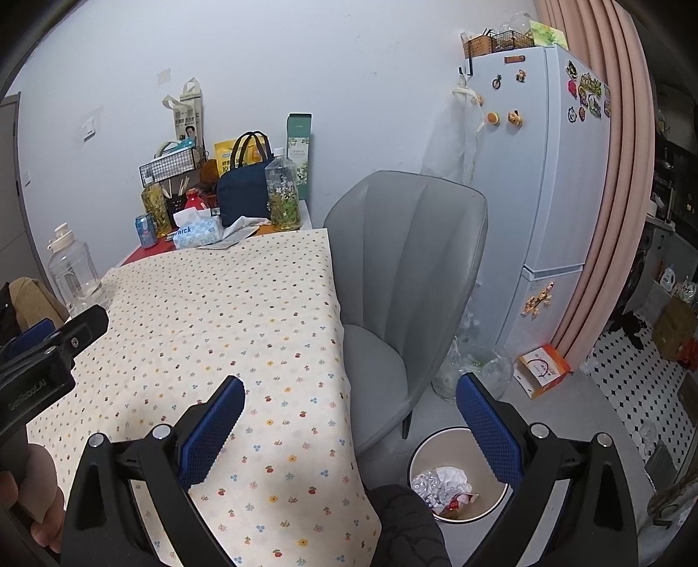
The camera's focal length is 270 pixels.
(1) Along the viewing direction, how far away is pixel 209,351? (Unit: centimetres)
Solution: 34.3
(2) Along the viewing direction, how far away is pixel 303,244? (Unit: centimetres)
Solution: 62.5
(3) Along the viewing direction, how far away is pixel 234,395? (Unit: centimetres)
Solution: 9.7
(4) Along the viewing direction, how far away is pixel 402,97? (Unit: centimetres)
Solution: 87.9
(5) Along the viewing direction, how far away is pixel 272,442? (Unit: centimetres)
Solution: 23.9
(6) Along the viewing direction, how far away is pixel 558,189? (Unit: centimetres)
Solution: 62.6
